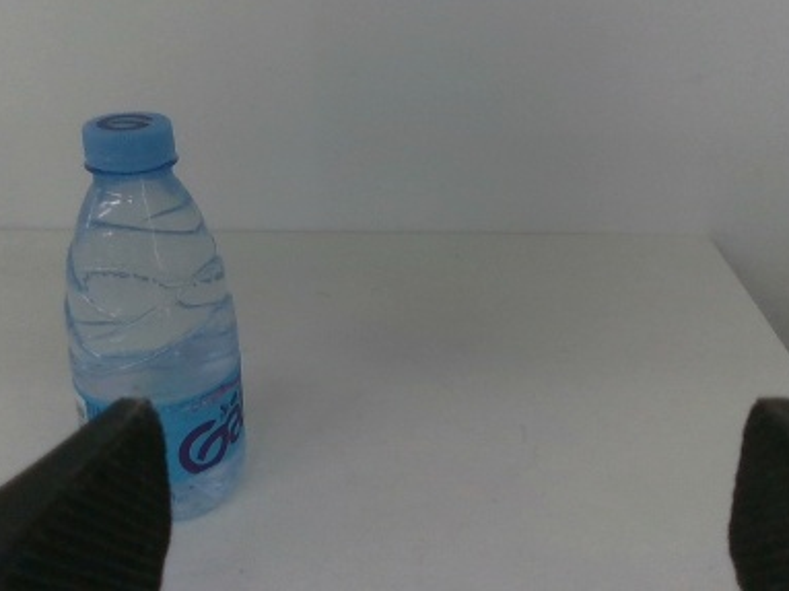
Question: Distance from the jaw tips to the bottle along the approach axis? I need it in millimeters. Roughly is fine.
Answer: 210mm

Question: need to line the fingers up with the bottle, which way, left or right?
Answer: left

